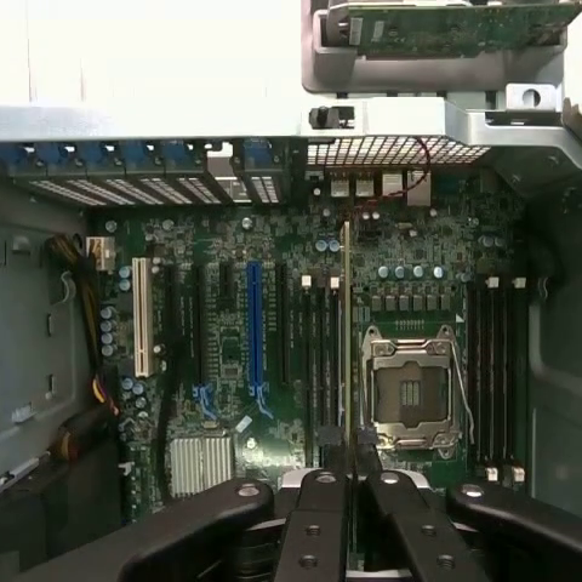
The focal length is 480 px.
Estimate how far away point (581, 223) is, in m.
0.296
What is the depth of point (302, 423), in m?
0.362
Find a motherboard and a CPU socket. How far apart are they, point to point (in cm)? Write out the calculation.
Motherboard: pixel (264, 327), depth ≈ 35.8 cm
CPU socket: pixel (408, 400), depth ≈ 36.1 cm
Difference across the image ≈ 12.1 cm
Depth difference = 36.1 - 35.8 = 0.3 cm
Distance = sqrt(difference across the image^2 + depth difference^2) = sqrt(12.1^2 + 0.3^2) = 12.1 cm
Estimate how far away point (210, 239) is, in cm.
35.7
